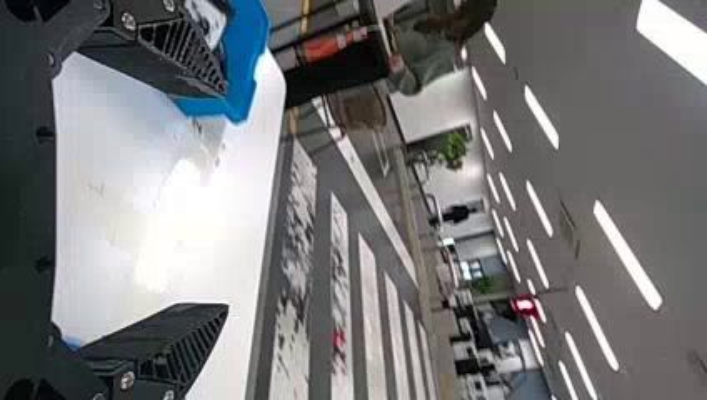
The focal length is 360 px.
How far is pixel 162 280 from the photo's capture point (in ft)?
1.24

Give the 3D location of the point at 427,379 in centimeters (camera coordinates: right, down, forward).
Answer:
(102.0, 269.8, 536.8)

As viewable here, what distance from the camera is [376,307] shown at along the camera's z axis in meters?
3.80

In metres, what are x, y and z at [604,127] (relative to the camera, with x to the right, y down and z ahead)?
(2.528, -0.732, 3.702)

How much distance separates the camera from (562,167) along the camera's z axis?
5228 mm

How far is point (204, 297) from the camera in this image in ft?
1.41

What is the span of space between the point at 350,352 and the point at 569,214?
14.198ft

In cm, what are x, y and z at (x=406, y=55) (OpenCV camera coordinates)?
(26.0, -79.2, 200.3)

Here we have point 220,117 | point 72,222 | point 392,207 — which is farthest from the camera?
point 392,207

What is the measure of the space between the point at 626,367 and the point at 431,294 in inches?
125.02

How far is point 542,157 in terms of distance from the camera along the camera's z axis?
19.867ft

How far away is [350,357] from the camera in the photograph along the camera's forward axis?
9.123 ft

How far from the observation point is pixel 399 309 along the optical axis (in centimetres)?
478.8

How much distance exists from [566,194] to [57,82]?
20.074 ft

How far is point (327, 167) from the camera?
3.54m

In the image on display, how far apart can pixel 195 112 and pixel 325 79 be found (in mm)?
1618

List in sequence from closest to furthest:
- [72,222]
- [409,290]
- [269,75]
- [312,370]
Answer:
[72,222], [269,75], [312,370], [409,290]

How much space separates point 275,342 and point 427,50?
1768 millimetres

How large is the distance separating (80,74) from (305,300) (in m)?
2.14

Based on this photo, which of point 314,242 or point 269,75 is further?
point 314,242

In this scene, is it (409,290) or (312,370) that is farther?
(409,290)

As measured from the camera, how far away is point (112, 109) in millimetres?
375

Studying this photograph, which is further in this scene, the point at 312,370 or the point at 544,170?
the point at 544,170
